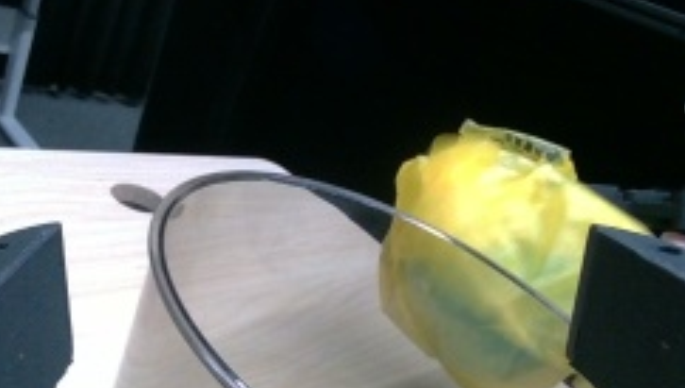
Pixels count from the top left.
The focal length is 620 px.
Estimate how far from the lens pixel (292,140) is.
~171.0 centimeters
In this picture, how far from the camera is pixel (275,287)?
~20.7 centimeters
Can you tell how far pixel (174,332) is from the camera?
~12.0 centimeters
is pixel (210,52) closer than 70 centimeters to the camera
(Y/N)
N
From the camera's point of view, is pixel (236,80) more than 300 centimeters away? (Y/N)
N
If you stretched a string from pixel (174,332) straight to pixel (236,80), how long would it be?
~157.4 centimeters
